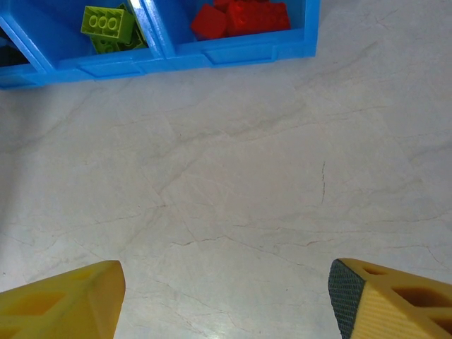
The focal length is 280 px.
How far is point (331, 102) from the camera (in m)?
0.300
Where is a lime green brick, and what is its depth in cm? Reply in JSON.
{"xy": [109, 24], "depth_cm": 32.2}
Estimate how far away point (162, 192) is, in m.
0.341
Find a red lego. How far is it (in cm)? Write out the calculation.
Pixel: (253, 17)
Edges: (227, 19), (287, 12)
Apparent size = √((287 − 227)² + (19 − 12)²) = 60 px
True size ≈ 6.5 cm
Distance from the camera = focal length × true size / apparent size = 280 × 6.5 / 60 = 30.3 cm
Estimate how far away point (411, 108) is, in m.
0.280
